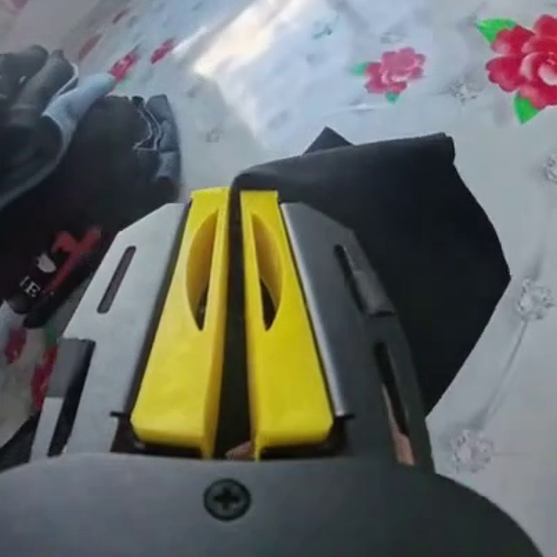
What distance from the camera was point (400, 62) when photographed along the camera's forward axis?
465 mm

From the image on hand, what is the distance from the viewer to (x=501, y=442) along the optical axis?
0.285m

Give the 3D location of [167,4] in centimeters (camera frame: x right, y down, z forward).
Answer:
(-32.3, -83.7, 96.1)

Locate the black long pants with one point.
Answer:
[404, 214]

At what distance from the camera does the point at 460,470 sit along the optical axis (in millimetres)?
293

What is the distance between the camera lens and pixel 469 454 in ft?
0.966

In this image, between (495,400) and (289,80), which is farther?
(289,80)

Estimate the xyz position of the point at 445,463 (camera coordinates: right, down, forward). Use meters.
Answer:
(0.141, 0.157, 0.300)

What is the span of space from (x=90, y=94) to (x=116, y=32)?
87.9cm

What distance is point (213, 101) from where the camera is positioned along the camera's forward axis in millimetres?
642

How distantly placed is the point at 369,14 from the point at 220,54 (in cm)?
32.2

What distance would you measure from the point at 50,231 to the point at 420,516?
0.620m

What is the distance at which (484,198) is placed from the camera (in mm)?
359

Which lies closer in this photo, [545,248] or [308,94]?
[545,248]

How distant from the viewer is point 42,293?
0.599 metres

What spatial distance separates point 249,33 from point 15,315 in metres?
0.788

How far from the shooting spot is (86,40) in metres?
1.242

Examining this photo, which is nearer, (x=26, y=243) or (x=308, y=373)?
(x=308, y=373)
